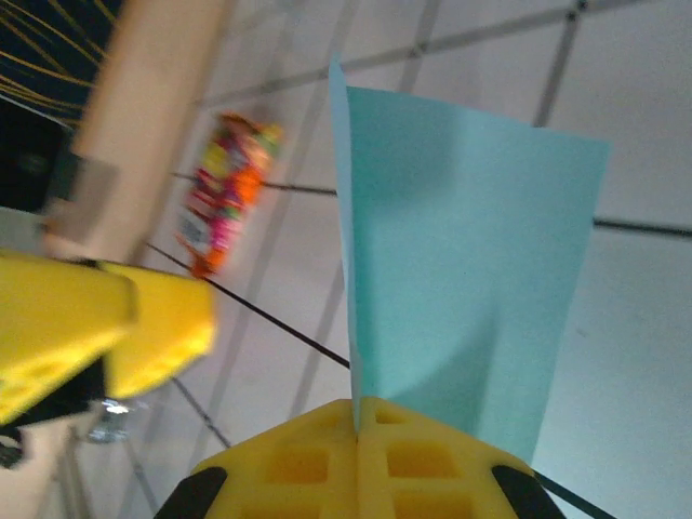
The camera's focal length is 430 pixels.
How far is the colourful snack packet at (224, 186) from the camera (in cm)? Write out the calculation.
Actual size ≈ 14.5 cm
Edges: (190, 270), (252, 122)
Apparent size = sqrt((252 - 190)^2 + (270 - 122)^2) = 160 px
Depth = focal length * actual size / apparent size = 430 * 14.5 / 160 = 39.0 cm
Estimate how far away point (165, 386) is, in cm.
42.1
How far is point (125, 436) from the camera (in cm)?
46.4
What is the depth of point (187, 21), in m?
0.619
